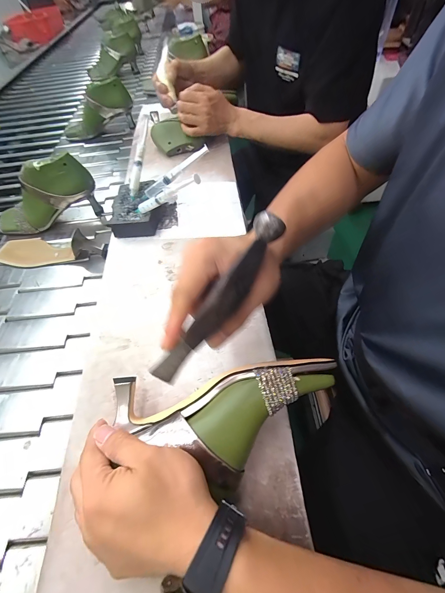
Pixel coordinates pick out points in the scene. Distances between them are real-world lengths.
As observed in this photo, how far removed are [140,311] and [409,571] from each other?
44.7 cm

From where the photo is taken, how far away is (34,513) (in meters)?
0.31

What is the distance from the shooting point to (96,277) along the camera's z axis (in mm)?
512

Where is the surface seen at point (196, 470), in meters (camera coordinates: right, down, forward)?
(-0.021, 0.141, 0.212)

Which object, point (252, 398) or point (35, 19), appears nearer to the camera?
point (252, 398)

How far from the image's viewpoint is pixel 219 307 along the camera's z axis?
0.648 ft

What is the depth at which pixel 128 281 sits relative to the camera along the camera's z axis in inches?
16.87

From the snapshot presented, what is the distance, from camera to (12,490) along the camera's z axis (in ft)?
1.05

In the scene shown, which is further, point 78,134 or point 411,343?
point 78,134

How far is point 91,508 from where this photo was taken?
0.19 m

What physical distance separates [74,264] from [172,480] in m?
0.48

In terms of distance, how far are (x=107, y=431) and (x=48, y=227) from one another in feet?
1.76

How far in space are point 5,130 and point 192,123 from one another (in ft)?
2.89

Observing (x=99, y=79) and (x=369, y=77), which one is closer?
(x=369, y=77)

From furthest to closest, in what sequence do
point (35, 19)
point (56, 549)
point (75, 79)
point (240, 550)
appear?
point (35, 19) > point (75, 79) > point (56, 549) > point (240, 550)

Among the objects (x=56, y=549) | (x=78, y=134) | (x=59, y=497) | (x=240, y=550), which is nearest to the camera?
(x=240, y=550)

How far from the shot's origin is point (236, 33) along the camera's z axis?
729 millimetres

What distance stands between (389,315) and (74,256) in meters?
0.55

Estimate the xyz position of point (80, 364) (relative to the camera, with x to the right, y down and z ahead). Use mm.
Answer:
(-220, 106, 407)

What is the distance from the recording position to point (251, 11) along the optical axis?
66.0 centimetres

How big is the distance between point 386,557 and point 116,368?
391 mm

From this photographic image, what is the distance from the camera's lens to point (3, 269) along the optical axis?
0.54m

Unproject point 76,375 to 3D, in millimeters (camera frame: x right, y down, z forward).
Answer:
(-222, 121, 399)
